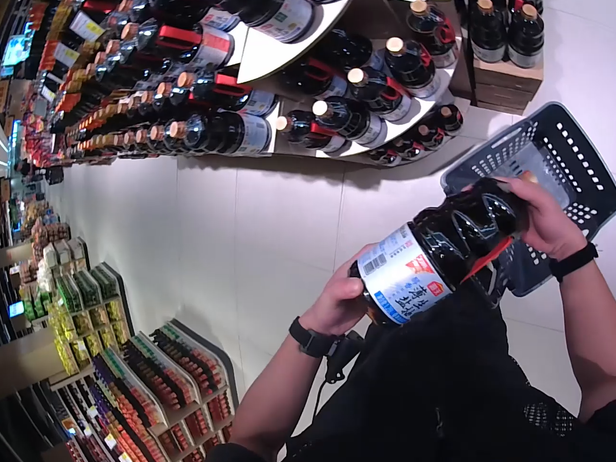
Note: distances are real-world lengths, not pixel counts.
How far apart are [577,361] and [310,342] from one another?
1.272 ft

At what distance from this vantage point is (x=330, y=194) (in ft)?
5.24

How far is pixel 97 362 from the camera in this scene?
6.712ft

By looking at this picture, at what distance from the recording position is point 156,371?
2063 mm

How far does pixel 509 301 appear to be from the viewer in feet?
4.15

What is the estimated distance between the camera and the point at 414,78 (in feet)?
1.90

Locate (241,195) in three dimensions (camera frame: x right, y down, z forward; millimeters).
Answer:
(-455, -240, 1970)

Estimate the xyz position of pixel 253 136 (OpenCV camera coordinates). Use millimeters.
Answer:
(-134, -224, 677)

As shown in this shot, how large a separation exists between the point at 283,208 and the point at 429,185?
879 mm

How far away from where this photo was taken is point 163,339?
2545 millimetres

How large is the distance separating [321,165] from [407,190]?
49.8cm

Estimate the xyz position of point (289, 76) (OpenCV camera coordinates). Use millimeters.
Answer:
(-51, -353, 614)

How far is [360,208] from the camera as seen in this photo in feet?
4.93

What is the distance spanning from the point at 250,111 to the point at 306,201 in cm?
103.5

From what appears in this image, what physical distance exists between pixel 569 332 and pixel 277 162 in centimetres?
168.3

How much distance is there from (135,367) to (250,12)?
106.15 inches

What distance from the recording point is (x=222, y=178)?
2.11 metres

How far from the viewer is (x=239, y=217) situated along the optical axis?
2.01 metres
